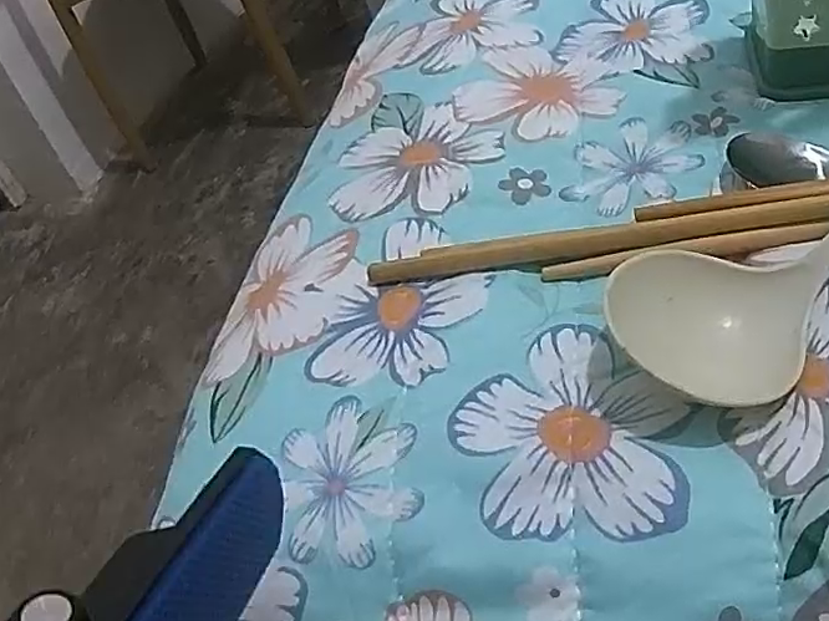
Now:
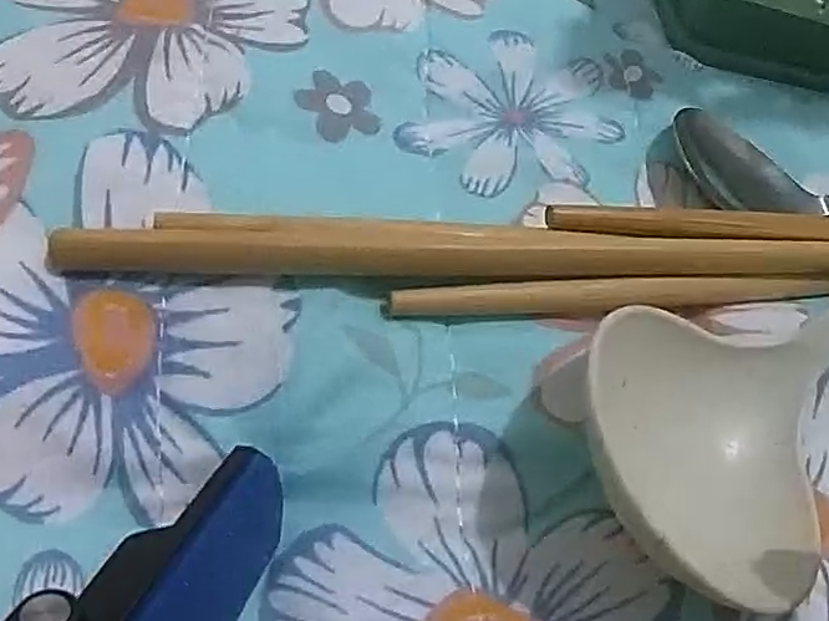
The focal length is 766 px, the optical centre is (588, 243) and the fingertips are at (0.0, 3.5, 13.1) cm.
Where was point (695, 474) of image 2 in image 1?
[692, 333]
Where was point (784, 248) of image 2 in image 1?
[793, 204]
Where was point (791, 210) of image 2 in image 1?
[804, 180]
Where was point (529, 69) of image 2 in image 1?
[643, 138]
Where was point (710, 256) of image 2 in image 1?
[738, 218]
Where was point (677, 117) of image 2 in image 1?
[732, 141]
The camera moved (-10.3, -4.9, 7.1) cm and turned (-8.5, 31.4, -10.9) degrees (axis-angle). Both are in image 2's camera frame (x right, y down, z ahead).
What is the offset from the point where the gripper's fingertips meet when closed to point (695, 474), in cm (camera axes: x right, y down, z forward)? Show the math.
Match in image 1: (692, 333)
Lens distortion: small
With the camera's turn undone = (692, 333) rotated by (8.5, -31.4, 10.9) degrees = (245, 196)
Parallax in x = 245 - 695 = -450 px
Pixels from centre = 245 - 588 = -343 px
Depth = (focal length * move right - pixels from centre * move ahead) / parallax = (766 * (-10.3) - (-343) * 7.1) / (-450) = (-7889.8 - (-2435.3)) / (-450) = -5454.5 / (-450) = 12.1 cm
Right of the camera ~ 1.8 cm
Down from the camera ~ 3.8 cm
Offset = (right, down, depth) - fingertips = (1.8, 3.8, 12.1) - (0.0, 3.5, 13.1) = (1.8, 0.3, -1.0) cm
Between the fingers? yes
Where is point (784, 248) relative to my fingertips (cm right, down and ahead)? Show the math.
Match in image 1: (793, 204)
Lens distortion: small
With the camera's turn undone = (793, 204) rotated by (8.5, -31.4, 10.9) degrees = (379, 85)
Parallax in x = 379 - 784 = -405 px
Pixels from centre = 379 - 588 = -209 px
Depth = (focal length * move right - pixels from centre * move ahead) / parallax = (766 * (-10.3) - (-209) * 7.1) / (-405) = (-7889.8 - (-1483.9)) / (-405) = -6405.9 / (-405) = 15.8 cm
Right of the camera = (x - centre x) * depth / focal length = (784 - 588) * 15.8 / 766 = 4.0 cm
Down from the camera = (y - centre y) * depth / focal length = (248 - 243) * 15.8 / 766 = 0.1 cm
Offset = (right, down, depth) - fingertips = (4.0, 0.1, 15.8) - (0.0, 3.5, 13.1) = (4.0, -3.4, 2.7) cm
Between the fingers? no
